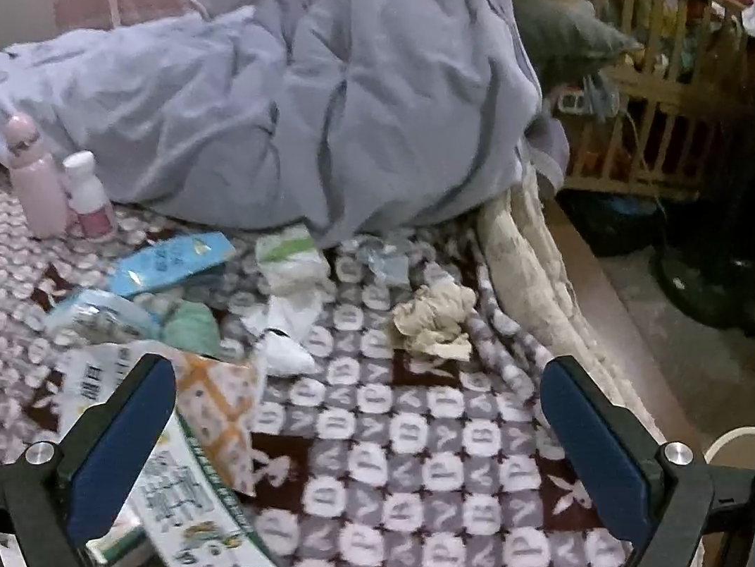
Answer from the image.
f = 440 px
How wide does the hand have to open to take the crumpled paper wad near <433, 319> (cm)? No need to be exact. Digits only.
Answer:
6
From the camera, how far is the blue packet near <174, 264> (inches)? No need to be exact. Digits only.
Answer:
14
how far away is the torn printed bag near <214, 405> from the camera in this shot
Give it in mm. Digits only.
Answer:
224
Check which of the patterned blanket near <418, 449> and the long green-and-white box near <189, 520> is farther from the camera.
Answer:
patterned blanket
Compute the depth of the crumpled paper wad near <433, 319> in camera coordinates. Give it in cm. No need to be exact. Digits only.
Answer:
31
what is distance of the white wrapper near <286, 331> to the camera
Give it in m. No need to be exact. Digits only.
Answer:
0.33
